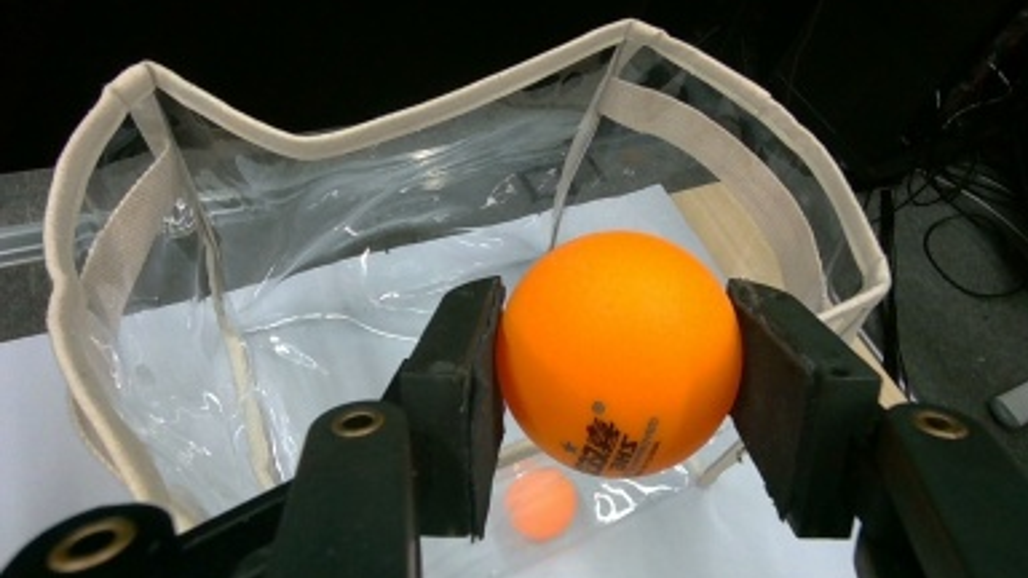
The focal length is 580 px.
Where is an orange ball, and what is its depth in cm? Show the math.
Position in the image: (542, 499)
Edges: (518, 480), (567, 529)
Apparent size = sqrt((567 - 518)**2 + (529 - 480)**2) = 69 px
Physical size ~ 4.0 cm
Distance from the camera = focal length * physical size / apparent size = 580 * 4.0 / 69 = 33.6 cm
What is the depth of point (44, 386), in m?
0.338
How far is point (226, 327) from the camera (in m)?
0.370
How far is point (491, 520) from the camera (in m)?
0.342
